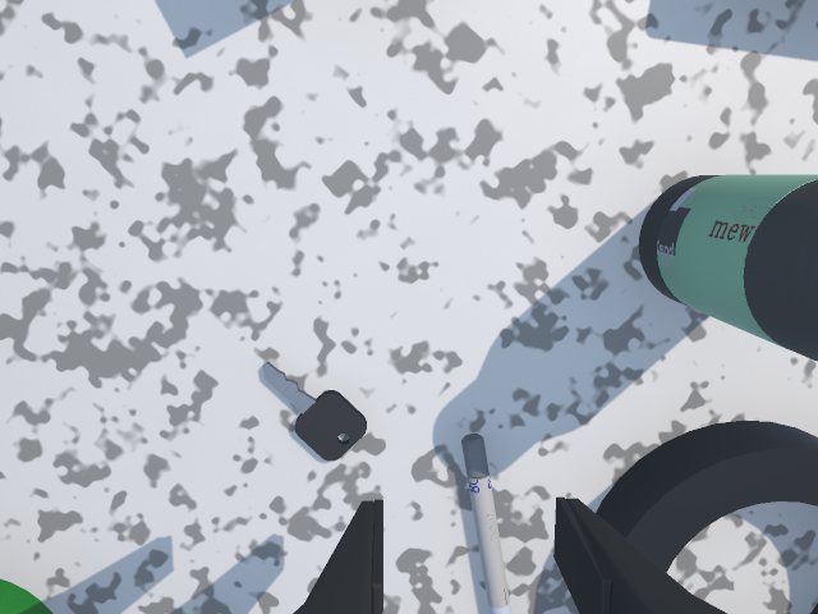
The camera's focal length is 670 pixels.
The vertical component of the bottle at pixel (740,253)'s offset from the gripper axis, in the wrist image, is 48 millimeters up.
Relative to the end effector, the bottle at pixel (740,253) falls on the right.
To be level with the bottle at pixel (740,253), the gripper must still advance 37 millimeters.
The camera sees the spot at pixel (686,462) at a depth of 217 millimeters.
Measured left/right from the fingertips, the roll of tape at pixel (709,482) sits 86 millimeters to the right.
